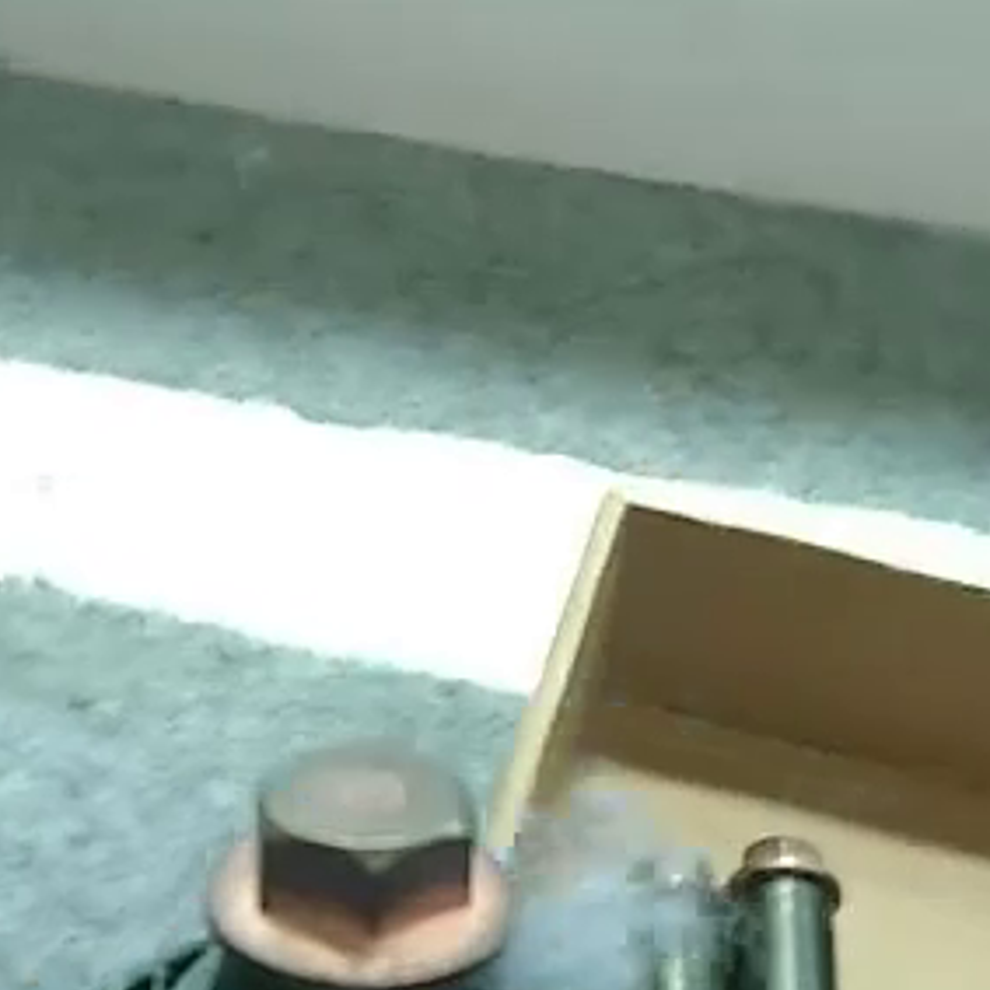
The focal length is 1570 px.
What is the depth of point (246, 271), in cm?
41.1
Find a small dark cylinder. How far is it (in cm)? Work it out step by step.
Pixel: (788, 897)
Edge pixels: (741, 973), (835, 971)
Size in pixels = √((835 - 741)² + (973 - 971)²) = 94 px
Real size ≈ 1.5 cm
Distance = focal length · real size / size in pixels = 1570 · 1.5 / 94 = 25.1 cm
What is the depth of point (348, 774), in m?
0.108
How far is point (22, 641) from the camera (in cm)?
31.5
